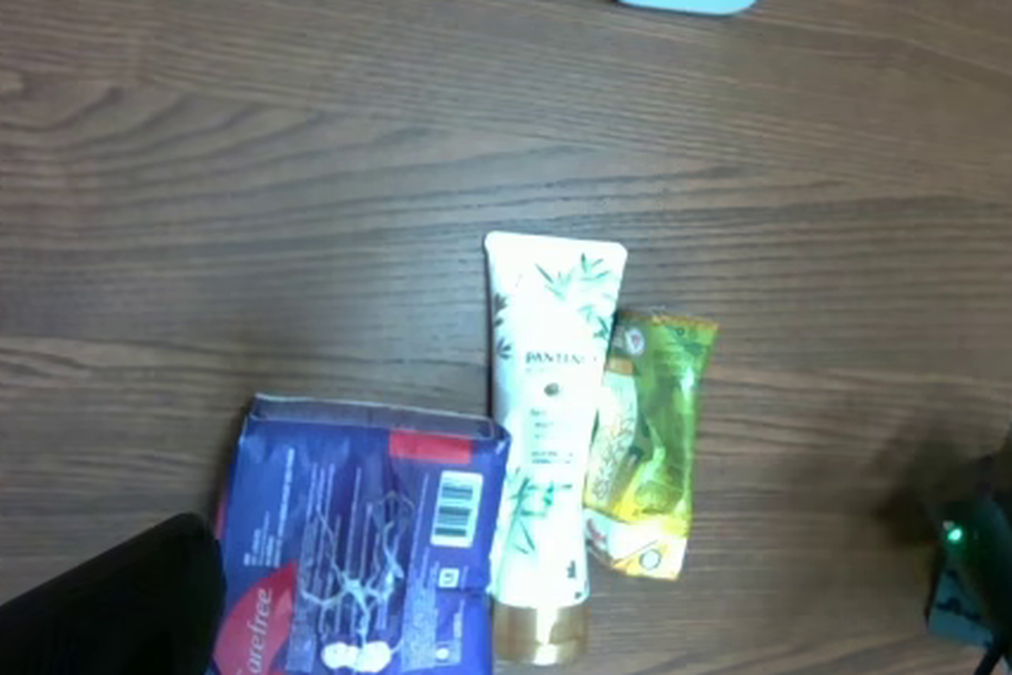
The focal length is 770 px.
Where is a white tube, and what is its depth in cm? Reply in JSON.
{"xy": [554, 274], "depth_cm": 41.2}
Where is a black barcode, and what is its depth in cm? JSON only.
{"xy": [459, 488], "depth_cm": 35.1}
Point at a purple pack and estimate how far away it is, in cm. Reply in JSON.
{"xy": [359, 507], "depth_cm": 33.5}
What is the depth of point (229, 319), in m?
0.378
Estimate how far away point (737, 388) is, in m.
0.458
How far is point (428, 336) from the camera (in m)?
0.406
